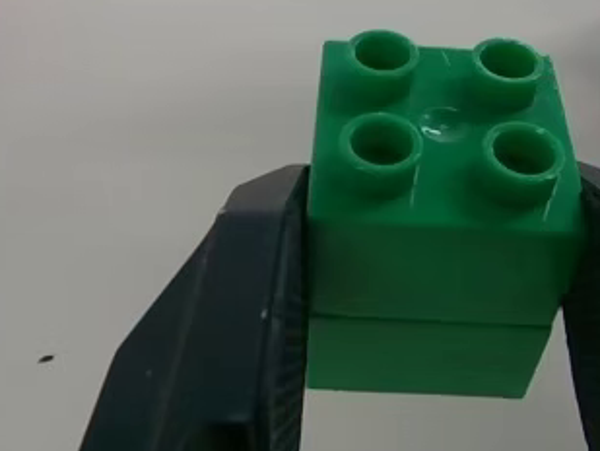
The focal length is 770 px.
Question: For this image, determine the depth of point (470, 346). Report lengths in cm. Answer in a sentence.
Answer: Point (470, 346) has a depth from the camera of 9.7 cm.

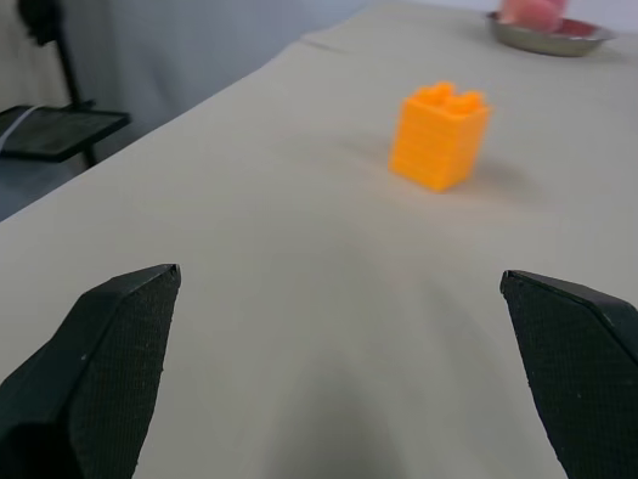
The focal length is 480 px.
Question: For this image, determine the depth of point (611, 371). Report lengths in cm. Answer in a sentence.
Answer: Point (611, 371) has a depth from the camera of 6.9 cm.

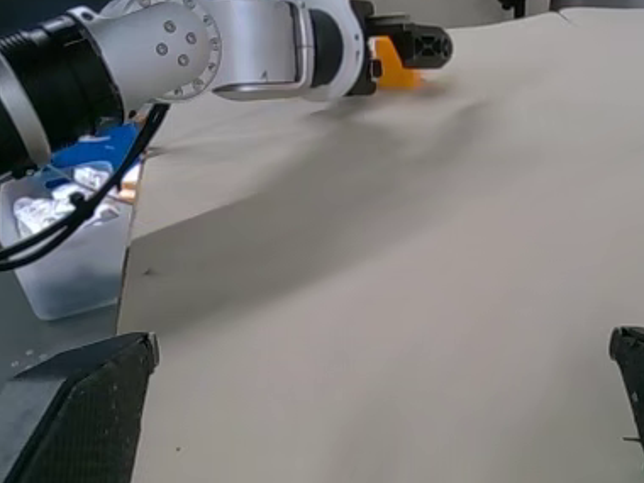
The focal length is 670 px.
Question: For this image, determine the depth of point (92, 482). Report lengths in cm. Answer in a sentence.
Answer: Point (92, 482) has a depth from the camera of 7.5 cm.

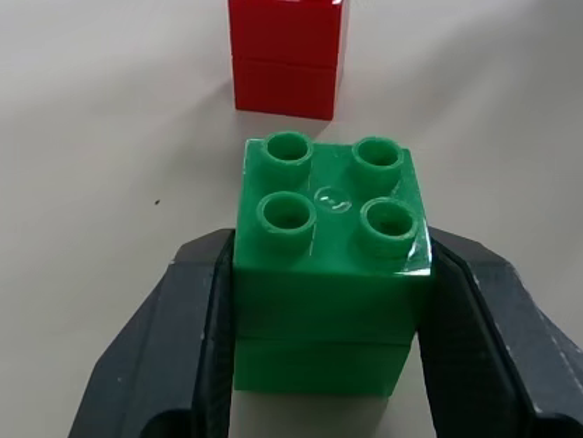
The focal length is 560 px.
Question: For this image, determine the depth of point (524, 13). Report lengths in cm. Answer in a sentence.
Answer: Point (524, 13) has a depth from the camera of 21.1 cm.

